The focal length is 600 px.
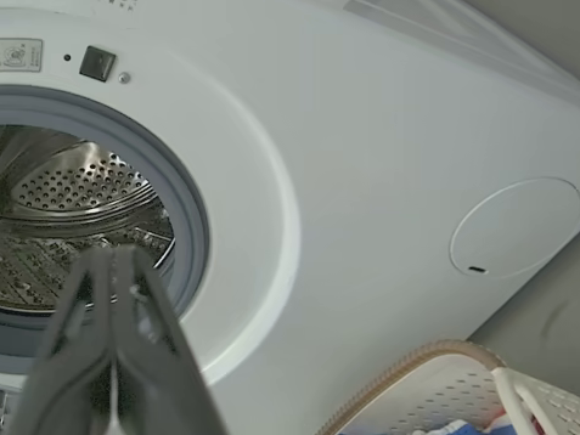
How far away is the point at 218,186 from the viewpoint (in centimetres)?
51.0

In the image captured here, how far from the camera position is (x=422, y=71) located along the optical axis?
47.4cm

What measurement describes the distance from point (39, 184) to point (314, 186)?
0.531 m

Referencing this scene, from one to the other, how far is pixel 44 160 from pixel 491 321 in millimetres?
608

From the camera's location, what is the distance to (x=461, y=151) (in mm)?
528

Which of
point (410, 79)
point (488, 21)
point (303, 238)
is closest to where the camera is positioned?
point (410, 79)

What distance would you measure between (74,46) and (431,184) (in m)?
0.305

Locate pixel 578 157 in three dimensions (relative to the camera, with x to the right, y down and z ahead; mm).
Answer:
(221, -48, 566)

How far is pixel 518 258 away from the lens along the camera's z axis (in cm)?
62.6

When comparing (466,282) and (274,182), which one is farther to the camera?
(466,282)

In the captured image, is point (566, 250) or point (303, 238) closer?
point (303, 238)

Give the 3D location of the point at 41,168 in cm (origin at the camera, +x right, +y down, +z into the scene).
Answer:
(-36.6, -7.7, 85.2)

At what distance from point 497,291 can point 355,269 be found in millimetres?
152

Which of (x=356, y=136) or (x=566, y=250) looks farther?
(x=566, y=250)

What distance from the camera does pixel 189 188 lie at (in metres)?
0.506

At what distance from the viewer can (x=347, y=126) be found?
485 mm

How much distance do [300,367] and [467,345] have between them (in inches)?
7.47

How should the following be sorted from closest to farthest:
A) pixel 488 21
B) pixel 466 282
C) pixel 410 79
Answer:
pixel 410 79 < pixel 466 282 < pixel 488 21

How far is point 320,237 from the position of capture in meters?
0.546

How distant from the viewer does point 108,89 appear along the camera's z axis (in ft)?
1.418

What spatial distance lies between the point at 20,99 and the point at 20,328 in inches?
12.57

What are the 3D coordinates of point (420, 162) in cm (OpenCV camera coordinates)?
(9.6, -4.3, 52.5)

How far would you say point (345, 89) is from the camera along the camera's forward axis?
1.523 feet
